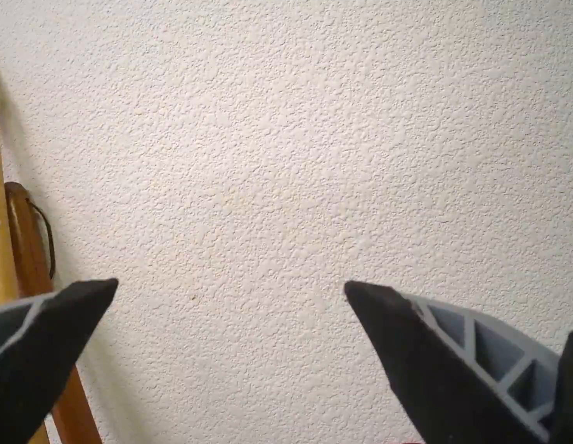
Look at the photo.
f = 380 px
[request] For this image, determine the depth of pixel (359, 98). Use cm. No need to be exact.
[reply] 26 cm
[request] how far pixel (572, 44) from pixel (318, 362)
Use cm. No need to be exact.
[reply] 28 cm
[request] Depth to pixel (274, 236), please. Use cm. No need to be exact.
[reply] 28 cm
[request] Which one's further back, pixel (482, 325) or pixel (572, 44)?
[reply] pixel (572, 44)
[request] From this vantage point, how far off is pixel (447, 86)? Use cm. No need to be exact.
[reply] 25 cm
[request] How far from the camera would you say pixel (403, 11) is? Use cm. No need to be exact.
[reply] 25 cm
[request] Can you tell how far pixel (318, 362) is from the camera? Use cm. No need to be exact.
[reply] 28 cm
